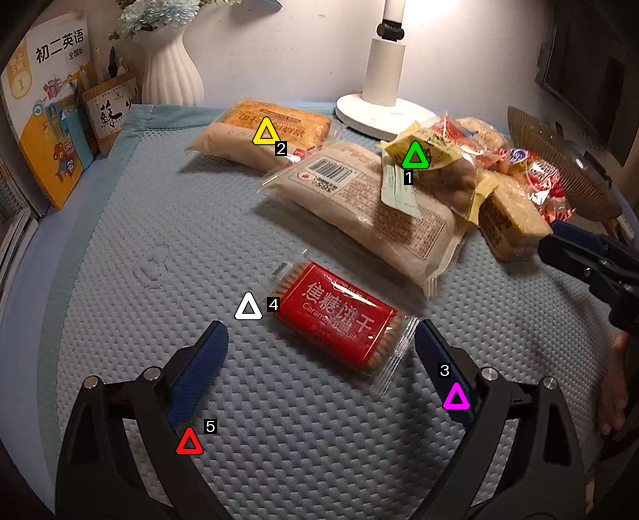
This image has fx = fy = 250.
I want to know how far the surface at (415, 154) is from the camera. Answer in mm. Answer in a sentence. That's 152 millimeters.
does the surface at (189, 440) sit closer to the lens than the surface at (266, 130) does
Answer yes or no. Yes.
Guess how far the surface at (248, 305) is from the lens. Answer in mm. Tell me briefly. 128 millimeters.
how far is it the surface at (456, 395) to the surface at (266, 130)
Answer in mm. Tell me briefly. Straight line: 223 millimeters.
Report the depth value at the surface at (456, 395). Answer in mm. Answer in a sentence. The depth is 66 millimeters.
